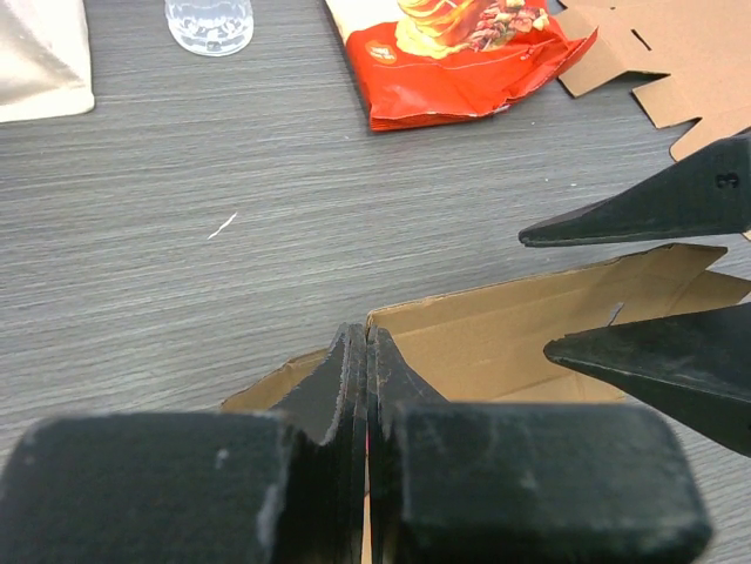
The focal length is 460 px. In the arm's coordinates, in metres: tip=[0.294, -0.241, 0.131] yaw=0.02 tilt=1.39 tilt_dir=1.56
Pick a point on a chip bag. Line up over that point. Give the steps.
Chip bag: pixel (434, 61)
Where the gripper would land: (339, 422)
Gap right in the image ≈ 0.066 m
Gap up in the image ≈ 0.276 m
Image right, in the arm's axes = (cos(yaw), sin(yaw)) = (cos(0.02), sin(0.02)) = (1.000, 0.020)
Image up, in the arm's axes = (-sin(yaw), cos(yaw)) = (-0.020, 1.000)
Move = gap right · image right + gap up · image up = 0.066 · (1.000, 0.020) + 0.276 · (-0.020, 1.000) = (0.060, 0.277) m
Target = tip + move = (0.294, -0.241) + (0.060, 0.277) = (0.354, 0.036) m
Length of the move = √(0.060² + 0.277²) = 0.283 m
Already lined up (within 0.02 m)? 0.283 ≥ 0.02, so no
